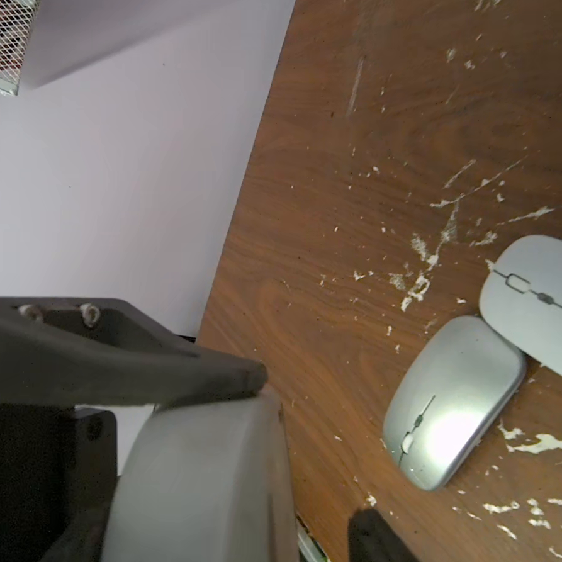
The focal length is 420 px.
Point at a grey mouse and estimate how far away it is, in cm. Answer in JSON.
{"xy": [462, 379], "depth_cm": 25.5}
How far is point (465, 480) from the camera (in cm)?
26.4
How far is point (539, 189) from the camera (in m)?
0.252
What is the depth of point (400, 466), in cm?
28.6
